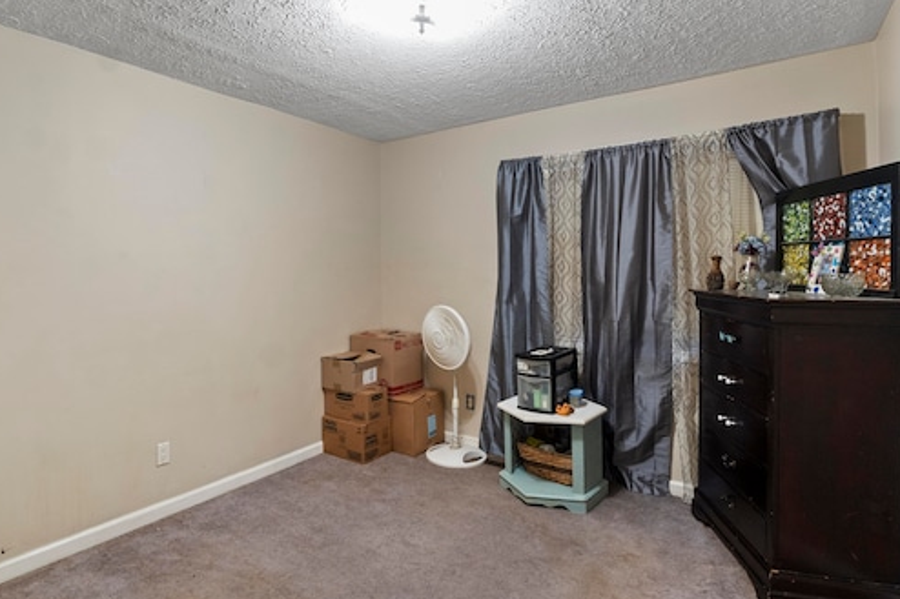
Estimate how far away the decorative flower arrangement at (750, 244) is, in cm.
261.5
